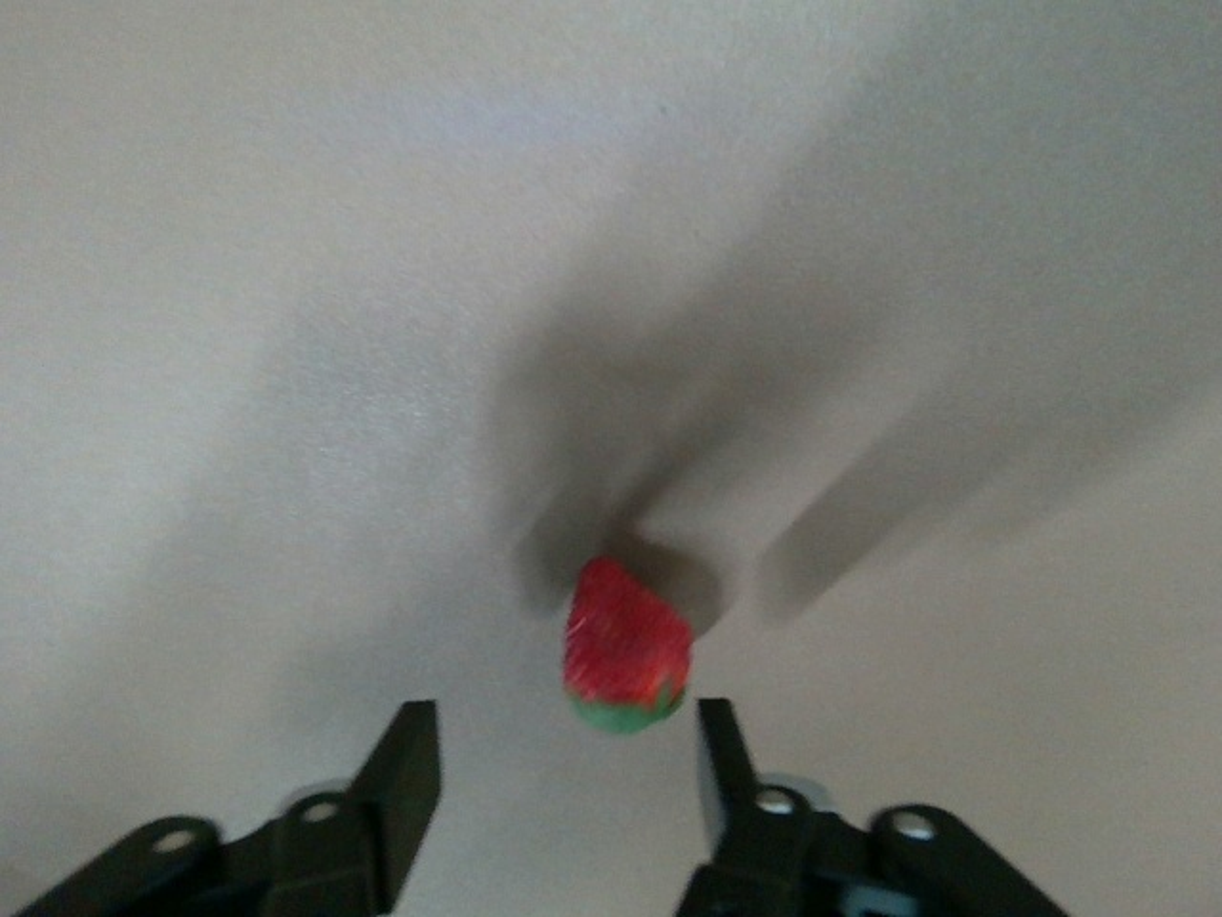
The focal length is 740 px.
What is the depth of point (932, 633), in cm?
18.1
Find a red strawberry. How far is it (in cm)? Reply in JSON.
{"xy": [625, 640], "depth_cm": 16.2}
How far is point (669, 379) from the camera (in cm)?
16.2
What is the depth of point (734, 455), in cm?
16.8
